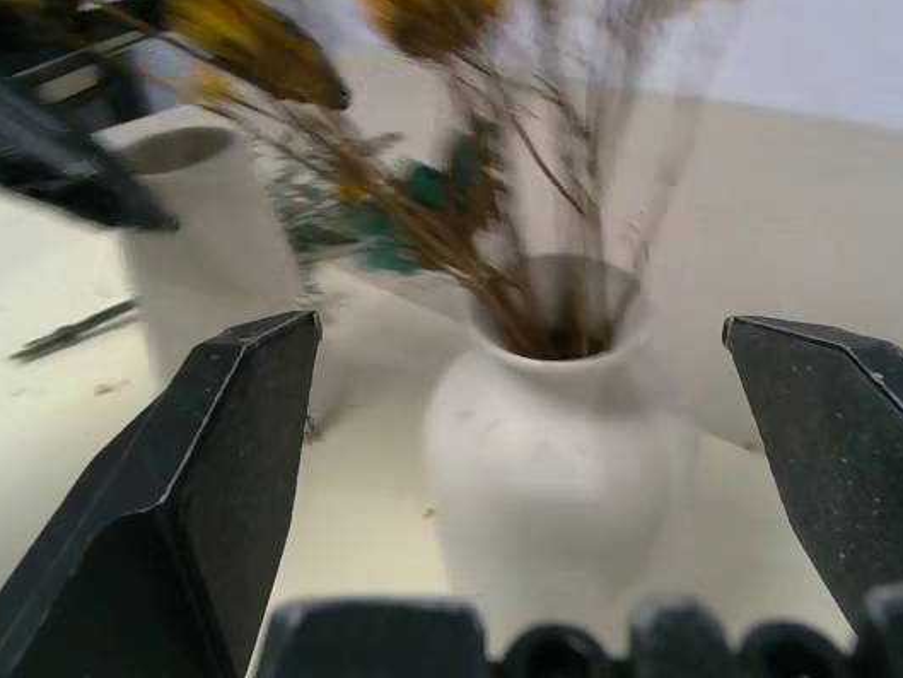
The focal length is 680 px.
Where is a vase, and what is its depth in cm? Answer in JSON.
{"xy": [557, 463], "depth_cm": 18.0}
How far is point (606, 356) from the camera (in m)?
0.18
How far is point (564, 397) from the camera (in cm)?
18.2
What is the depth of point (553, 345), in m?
0.20
